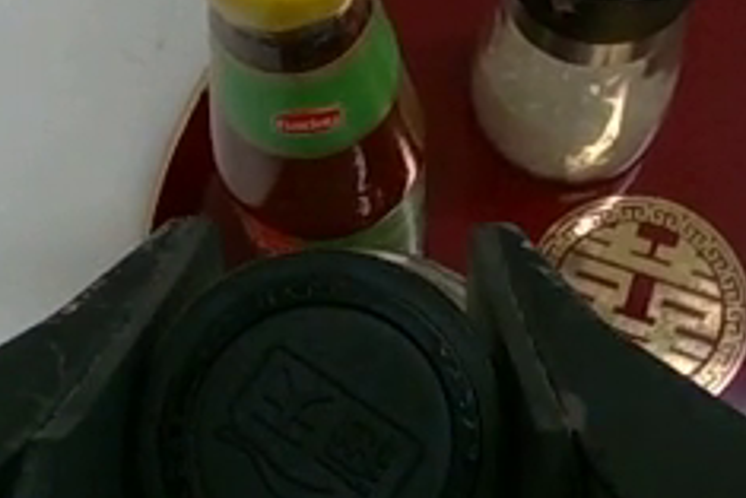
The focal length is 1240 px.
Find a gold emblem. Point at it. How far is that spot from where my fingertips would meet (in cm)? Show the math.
Where the fingertips would meet: at (340, 251), depth ≈ 14.9 cm
Gold emblem: at (646, 261), depth ≈ 38.7 cm
Forward = object depth - fingertip depth = 38.7 - 14.9 = 23.8 cm
Right of the fingertips ≈ 8.8 cm
Down from the fingertips ≈ 3.0 cm
Straight-line distance = √(forward² + right² + down²) = √(23.8² + 8.8² + 3.0²) = 25.6 cm
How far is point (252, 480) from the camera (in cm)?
10.0
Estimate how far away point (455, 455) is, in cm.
10.1
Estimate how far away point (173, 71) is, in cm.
42.0
